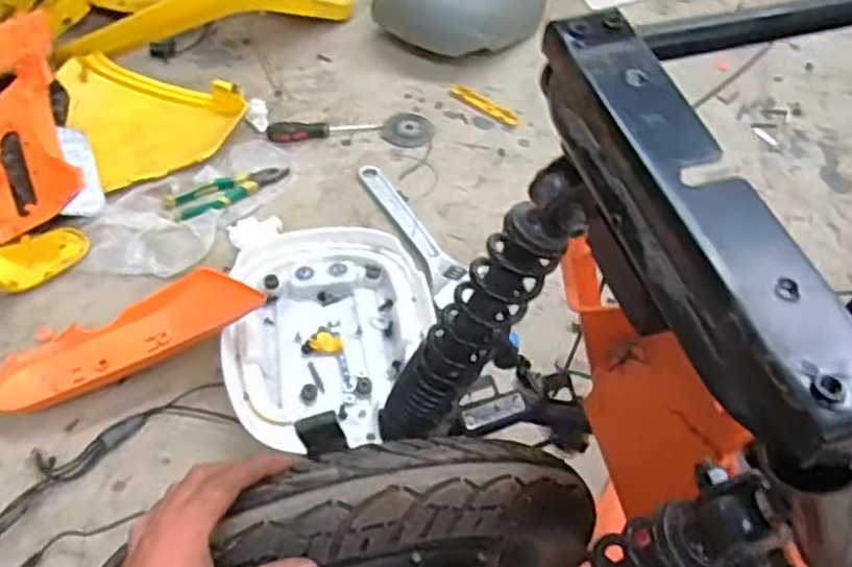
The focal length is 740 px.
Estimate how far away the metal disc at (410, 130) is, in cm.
132.0
